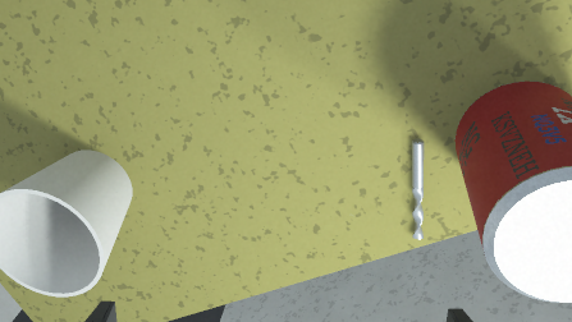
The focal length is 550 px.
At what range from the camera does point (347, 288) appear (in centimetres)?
72.2

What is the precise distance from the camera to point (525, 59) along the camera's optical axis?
319 millimetres

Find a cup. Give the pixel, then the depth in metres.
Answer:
[51, 230], 0.393 metres

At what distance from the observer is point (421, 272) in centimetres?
68.0

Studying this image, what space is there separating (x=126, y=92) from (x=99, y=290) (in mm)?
190

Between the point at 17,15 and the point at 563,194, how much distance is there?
0.34 meters

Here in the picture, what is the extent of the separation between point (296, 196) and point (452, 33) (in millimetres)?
149

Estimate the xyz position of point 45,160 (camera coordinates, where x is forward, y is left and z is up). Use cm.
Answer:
(40.4, 18.1, 0.0)

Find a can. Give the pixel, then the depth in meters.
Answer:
[554, 196], 0.236 meters

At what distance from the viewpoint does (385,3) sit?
31.5 centimetres

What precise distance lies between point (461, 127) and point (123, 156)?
0.23 m

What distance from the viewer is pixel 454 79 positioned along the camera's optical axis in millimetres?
330

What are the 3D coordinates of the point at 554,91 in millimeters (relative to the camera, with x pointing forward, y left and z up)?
(309, -149, 39)

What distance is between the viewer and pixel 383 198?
1.237 ft

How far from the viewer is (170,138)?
14.92 inches

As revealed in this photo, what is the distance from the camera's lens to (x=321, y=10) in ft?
1.06
